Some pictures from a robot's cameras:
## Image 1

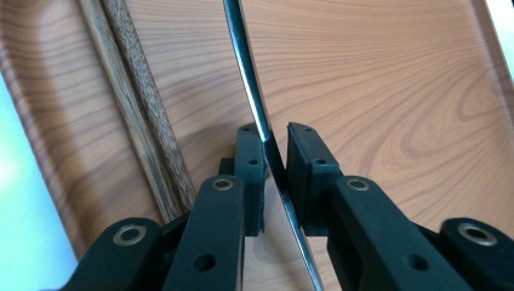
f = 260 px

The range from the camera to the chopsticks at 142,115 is 9.1 centimetres.
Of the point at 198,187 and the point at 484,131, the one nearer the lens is the point at 198,187.
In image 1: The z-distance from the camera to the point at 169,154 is 9.2 centimetres.
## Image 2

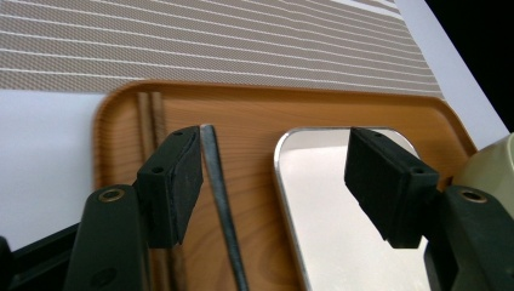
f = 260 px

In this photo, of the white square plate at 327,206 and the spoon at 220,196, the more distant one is the white square plate.
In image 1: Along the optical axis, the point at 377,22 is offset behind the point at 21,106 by 10.9 centimetres.
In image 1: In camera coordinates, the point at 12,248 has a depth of 7.5 centimetres.
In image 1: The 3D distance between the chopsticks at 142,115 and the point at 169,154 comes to 1.6 centimetres.
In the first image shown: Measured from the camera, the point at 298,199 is 8.5 centimetres away.
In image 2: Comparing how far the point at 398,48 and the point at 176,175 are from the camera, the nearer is the point at 176,175.
